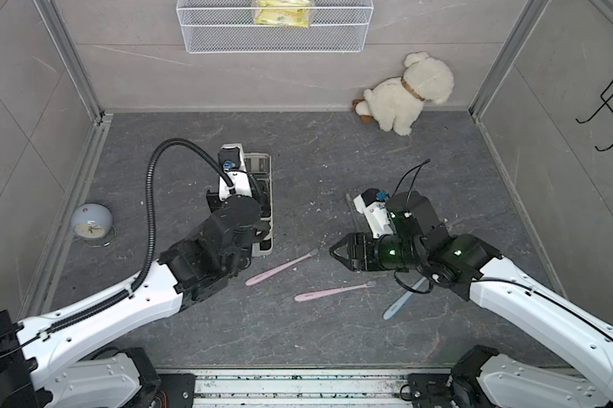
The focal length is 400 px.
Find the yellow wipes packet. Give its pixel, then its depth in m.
(276, 6), 0.890 m
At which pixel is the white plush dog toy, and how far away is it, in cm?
(392, 103), 111.9 cm
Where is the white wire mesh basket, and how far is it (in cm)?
(252, 17), 89.6 cm
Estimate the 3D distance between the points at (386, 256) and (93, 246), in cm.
67.6
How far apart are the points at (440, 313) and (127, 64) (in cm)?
100.4
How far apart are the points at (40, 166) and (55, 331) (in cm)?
67.5
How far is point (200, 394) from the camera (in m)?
0.764
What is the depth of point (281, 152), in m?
1.130
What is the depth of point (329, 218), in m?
0.999
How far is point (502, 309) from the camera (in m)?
0.519
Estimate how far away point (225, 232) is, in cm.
52.0
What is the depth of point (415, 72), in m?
1.077
